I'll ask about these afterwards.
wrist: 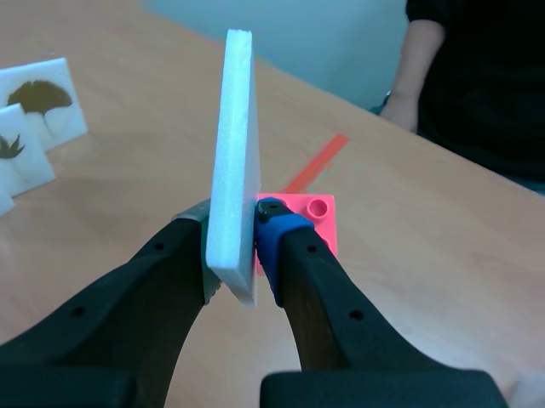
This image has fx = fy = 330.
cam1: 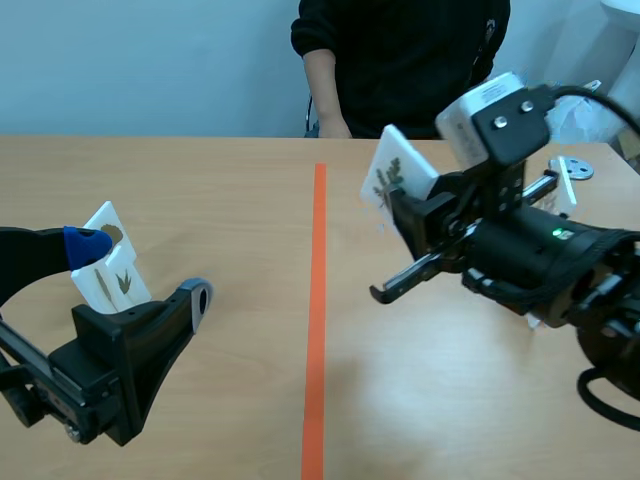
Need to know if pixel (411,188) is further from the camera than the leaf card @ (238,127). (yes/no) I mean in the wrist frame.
Yes

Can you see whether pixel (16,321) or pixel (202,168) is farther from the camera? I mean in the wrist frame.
Pixel (202,168)

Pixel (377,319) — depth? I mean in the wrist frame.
6.3 cm

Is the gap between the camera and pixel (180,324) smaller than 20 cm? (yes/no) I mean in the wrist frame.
Yes

